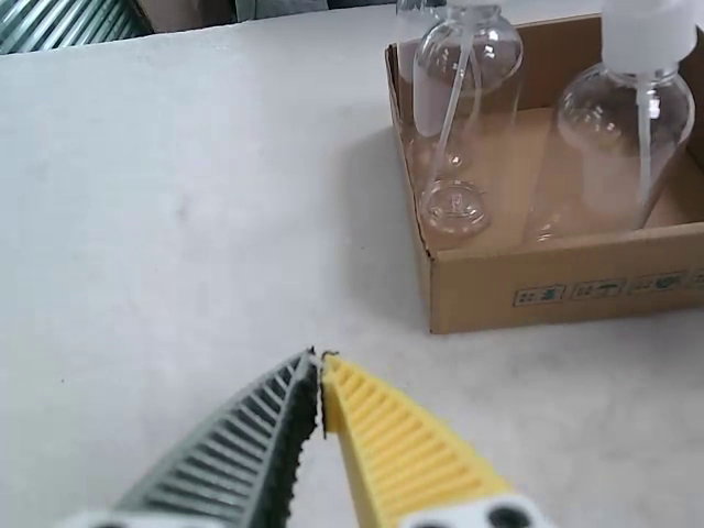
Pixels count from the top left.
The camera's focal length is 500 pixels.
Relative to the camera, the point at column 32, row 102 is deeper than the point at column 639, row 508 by 22 cm.
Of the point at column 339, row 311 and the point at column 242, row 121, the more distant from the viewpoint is the point at column 242, row 121.
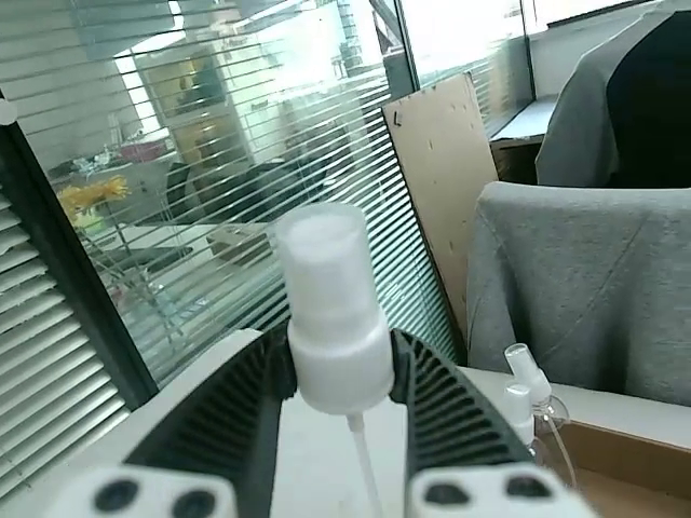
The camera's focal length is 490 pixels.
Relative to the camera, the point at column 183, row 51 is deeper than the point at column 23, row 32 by 18 cm.
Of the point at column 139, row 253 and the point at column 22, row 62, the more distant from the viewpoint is the point at column 139, row 253.
